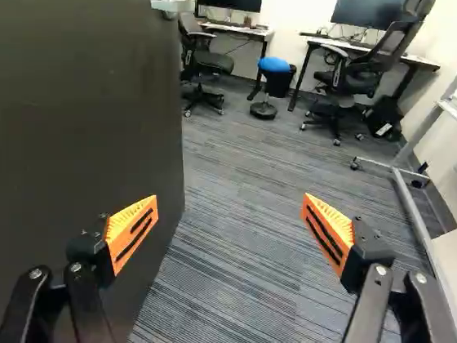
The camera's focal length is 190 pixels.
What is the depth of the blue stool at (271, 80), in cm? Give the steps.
Real size ~ 59.7 cm
Endpoints: (260, 117), (279, 58)
Size in pixels = sqrt((279 - 260)**2 + (117 - 58)**2) = 62 px
Distance from the camera = focal length * real size / size in pixels = 190 * 59.7 / 62 = 183.0 cm
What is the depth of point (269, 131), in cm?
199.9
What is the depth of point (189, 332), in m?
0.745
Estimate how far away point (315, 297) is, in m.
0.877
